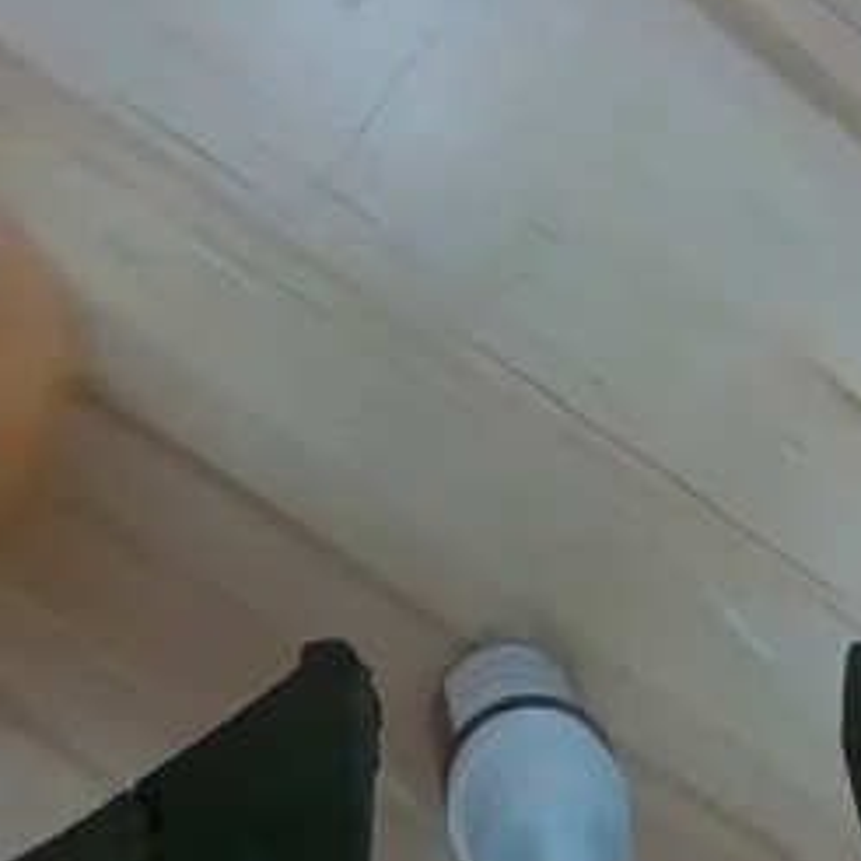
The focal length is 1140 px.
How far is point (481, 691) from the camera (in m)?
0.130
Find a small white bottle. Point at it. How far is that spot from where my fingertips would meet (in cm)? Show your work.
Where the fingertips would meet: at (616, 685), depth ~ 10.9 cm
Small white bottle: at (530, 789), depth ~ 10.8 cm
Forward = object depth - fingertip depth = 10.8 - 10.9 = -0.1 cm
Right of the fingertips ~ -0.8 cm
Down from the fingertips ~ 1.0 cm
Distance = sqrt(forward**2 + right**2 + down**2) = sqrt((-0.1)**2 + (-0.8)**2 + 1.0**2) = 1.3 cm
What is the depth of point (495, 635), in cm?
14.3
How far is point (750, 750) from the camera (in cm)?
14.9
